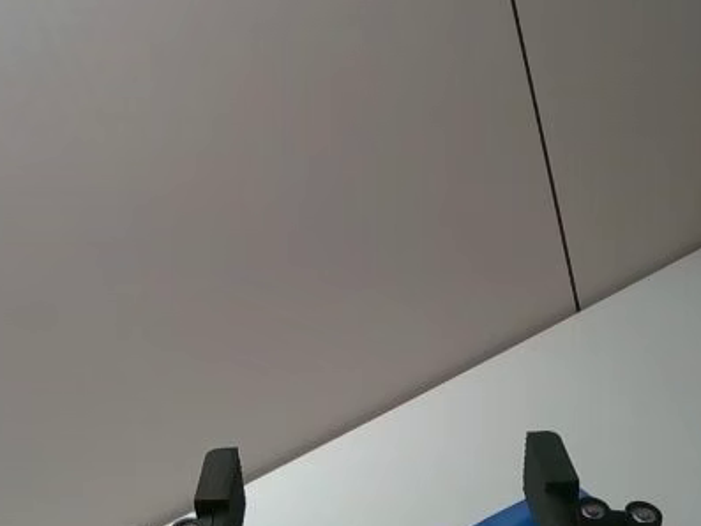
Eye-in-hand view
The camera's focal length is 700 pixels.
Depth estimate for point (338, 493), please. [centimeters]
52.7
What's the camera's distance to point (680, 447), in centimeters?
47.0
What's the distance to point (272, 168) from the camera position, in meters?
0.523
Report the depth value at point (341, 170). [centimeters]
54.7
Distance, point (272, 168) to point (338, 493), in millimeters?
248
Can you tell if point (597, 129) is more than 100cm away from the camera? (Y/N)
N
